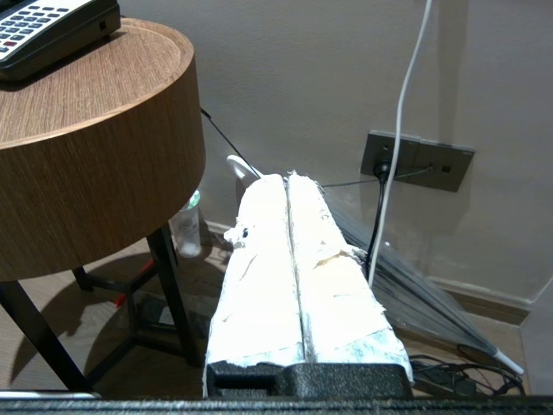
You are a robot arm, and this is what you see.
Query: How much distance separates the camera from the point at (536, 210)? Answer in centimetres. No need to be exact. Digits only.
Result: 65
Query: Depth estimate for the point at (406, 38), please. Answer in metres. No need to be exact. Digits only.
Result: 0.53
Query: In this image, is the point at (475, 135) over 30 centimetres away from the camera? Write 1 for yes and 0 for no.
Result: 1
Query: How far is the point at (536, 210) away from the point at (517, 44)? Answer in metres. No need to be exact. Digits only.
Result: 0.29
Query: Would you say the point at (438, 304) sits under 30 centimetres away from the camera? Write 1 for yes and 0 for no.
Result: 0
